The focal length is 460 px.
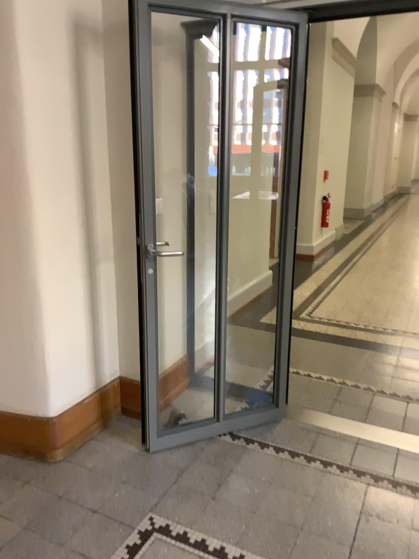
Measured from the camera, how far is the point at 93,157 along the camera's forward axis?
229cm

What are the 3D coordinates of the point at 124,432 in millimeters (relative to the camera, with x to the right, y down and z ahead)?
(-453, 854, 2494)

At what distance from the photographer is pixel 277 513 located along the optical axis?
6.41 feet

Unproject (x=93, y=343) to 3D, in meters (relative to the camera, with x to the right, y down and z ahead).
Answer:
(-0.62, 0.37, 2.49)

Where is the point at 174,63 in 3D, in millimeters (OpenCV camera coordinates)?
(-188, -1161, 2568)

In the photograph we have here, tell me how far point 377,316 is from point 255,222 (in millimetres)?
1445

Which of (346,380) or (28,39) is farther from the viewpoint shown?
(346,380)

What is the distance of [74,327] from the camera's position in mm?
2328

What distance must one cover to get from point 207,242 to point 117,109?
90cm

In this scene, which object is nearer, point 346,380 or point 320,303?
point 346,380

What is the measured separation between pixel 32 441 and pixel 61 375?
0.36 m

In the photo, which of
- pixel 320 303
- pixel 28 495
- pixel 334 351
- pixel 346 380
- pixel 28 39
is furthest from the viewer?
pixel 320 303

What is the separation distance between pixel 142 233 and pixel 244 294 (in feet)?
8.45

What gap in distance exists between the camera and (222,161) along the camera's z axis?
85.9 inches

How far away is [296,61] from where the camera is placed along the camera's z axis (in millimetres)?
2260

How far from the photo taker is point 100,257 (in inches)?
96.1

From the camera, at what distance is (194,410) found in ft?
8.55

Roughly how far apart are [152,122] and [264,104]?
2340 millimetres

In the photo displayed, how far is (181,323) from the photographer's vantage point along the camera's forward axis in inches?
115

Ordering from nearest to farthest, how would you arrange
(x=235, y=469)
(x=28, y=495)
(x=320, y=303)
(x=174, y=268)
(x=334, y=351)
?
(x=28, y=495), (x=235, y=469), (x=174, y=268), (x=334, y=351), (x=320, y=303)

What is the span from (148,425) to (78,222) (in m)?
1.07

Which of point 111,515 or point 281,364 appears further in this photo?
point 281,364

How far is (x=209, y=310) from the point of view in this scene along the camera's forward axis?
2871 mm
